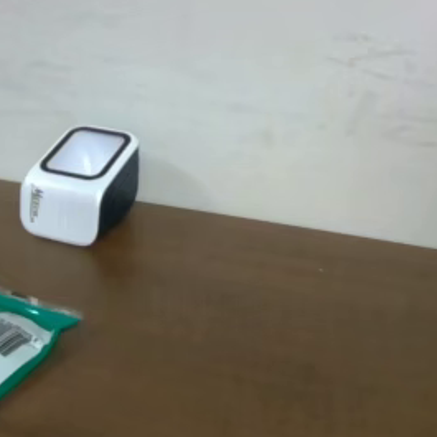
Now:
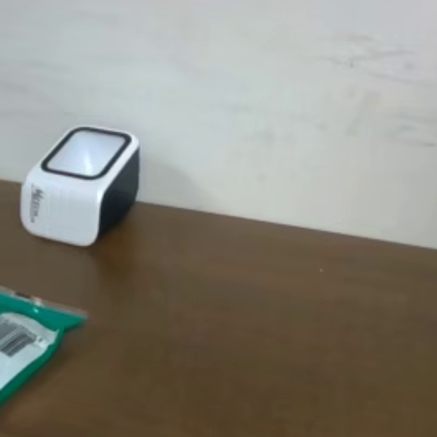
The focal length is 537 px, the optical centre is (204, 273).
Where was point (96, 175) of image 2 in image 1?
[95, 175]
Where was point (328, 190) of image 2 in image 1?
[328, 190]
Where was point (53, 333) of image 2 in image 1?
[49, 333]
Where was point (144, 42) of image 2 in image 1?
[143, 41]
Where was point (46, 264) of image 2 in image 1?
[45, 264]
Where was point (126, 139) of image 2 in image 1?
[125, 139]
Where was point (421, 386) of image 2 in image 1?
[421, 386]
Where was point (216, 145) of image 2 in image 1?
[216, 146]
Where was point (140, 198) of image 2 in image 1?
[140, 198]
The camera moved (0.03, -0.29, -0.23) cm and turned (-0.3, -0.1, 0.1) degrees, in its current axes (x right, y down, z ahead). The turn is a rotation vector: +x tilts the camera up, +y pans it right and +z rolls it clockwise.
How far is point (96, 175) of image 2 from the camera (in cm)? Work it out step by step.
Same point in image 1: (95, 175)
Lens distortion: small
With the camera's turn undone = (95, 175) rotated by (0.3, 0.1, -0.1) degrees = (96, 172)
Shift in y = 172 - 175 = -3 px, too small to triangulate
Depth by eye ≈ 53.2 cm
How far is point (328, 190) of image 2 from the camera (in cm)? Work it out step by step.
Same point in image 1: (328, 190)
Lens distortion: small
With the camera's turn undone = (328, 190) rotated by (0.3, 0.1, -0.1) degrees = (329, 187)
Shift in y = 187 - 190 = -3 px, too small to triangulate
Depth by eye ≈ 59.6 cm
